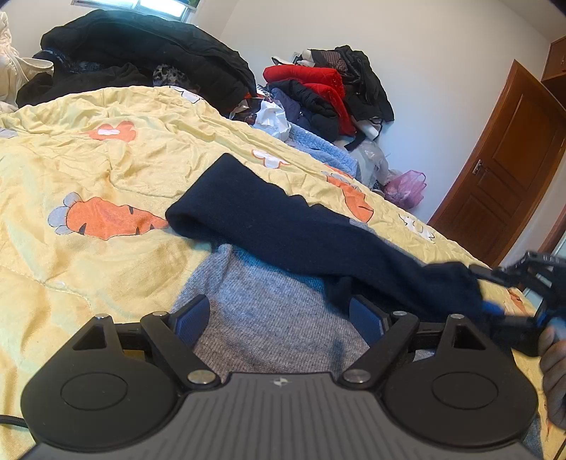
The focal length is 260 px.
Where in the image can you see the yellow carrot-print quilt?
[106, 170]

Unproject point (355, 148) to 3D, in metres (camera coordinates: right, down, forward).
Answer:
(0.519, -0.594, 1.717)

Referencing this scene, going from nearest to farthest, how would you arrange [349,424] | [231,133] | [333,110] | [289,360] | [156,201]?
[349,424] → [289,360] → [156,201] → [231,133] → [333,110]

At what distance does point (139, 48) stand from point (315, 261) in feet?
2.23

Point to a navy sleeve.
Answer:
(283, 226)

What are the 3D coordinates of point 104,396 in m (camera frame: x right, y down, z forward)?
(-0.042, 0.038, 0.044)

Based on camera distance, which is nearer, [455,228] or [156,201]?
[156,201]

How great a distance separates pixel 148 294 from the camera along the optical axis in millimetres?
138

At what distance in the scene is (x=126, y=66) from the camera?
40.4cm

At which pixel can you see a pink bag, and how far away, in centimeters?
[407,188], 183.0 centimeters

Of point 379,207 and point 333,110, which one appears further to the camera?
point 333,110

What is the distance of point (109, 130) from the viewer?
0.29 m

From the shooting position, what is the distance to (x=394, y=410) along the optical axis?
0.04 metres

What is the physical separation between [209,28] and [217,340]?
2891 mm

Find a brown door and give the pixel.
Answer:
[506, 163]

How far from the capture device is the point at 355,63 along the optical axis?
1.50m

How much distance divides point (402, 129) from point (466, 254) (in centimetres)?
177.5

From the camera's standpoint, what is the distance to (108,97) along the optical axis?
343 millimetres

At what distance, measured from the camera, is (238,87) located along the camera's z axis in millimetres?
657

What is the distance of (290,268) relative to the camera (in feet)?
0.67

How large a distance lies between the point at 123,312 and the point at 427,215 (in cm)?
247.6
